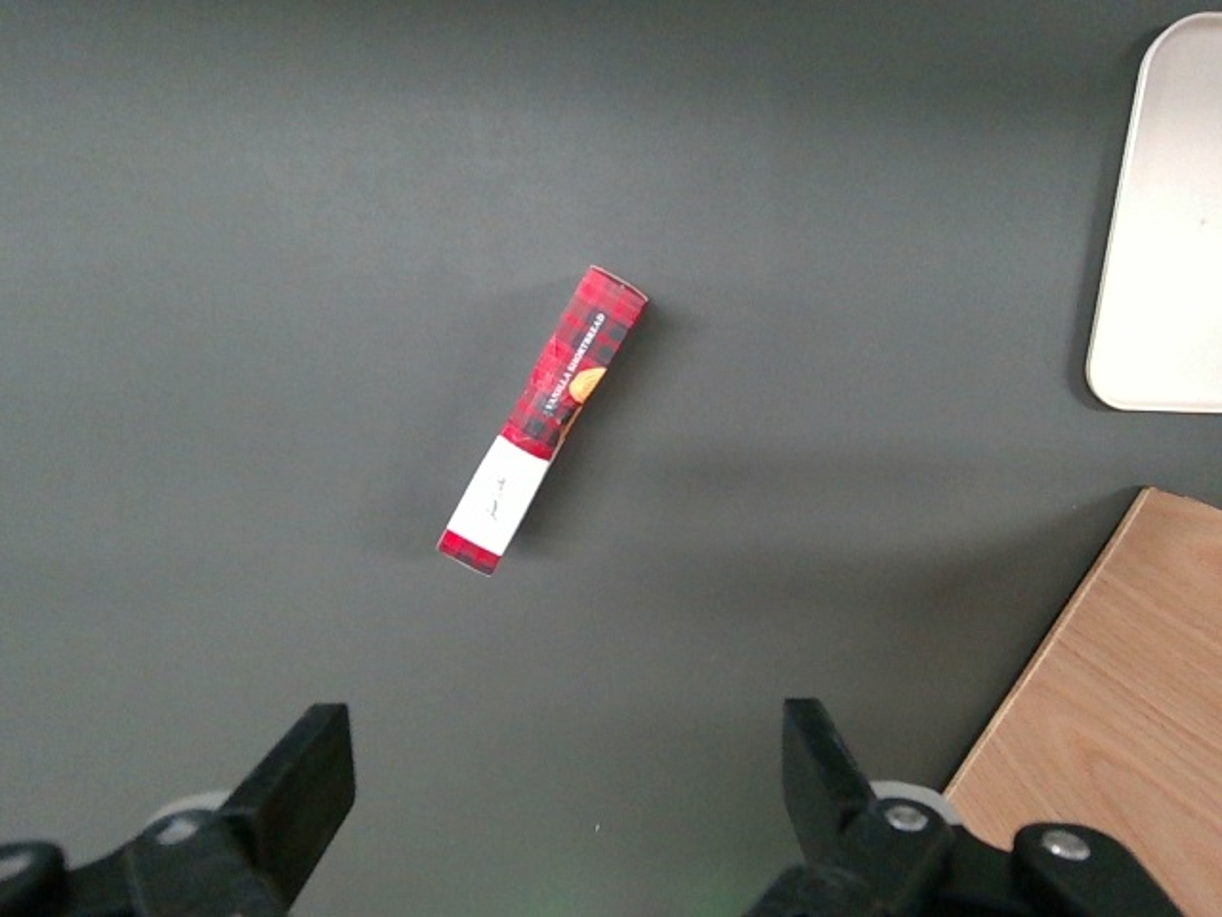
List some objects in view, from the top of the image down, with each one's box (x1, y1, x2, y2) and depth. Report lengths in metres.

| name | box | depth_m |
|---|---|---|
| white tray | [1086, 13, 1222, 413] | 0.542 |
| red plaid box | [437, 267, 647, 575] | 0.459 |
| wooden board | [947, 489, 1222, 915] | 0.511 |

